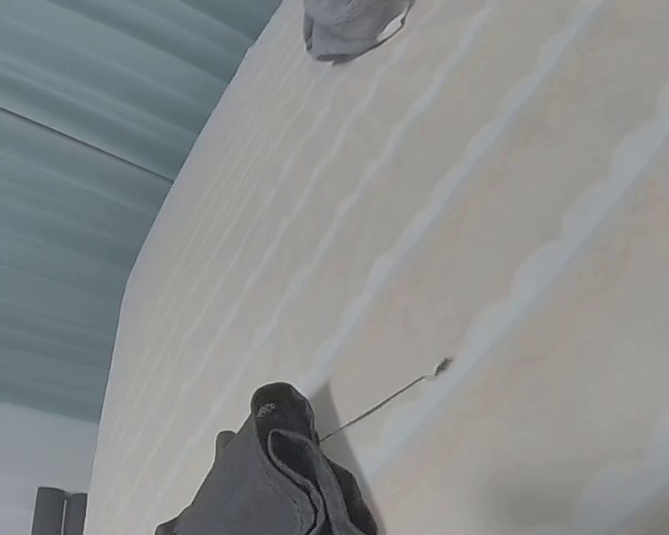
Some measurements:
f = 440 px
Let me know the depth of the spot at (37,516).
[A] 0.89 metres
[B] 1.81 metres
B
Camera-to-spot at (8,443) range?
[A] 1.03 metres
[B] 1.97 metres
B
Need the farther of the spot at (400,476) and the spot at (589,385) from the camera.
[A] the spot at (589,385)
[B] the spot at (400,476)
B
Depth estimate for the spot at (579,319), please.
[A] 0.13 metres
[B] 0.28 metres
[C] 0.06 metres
A
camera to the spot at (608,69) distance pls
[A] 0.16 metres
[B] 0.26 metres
A
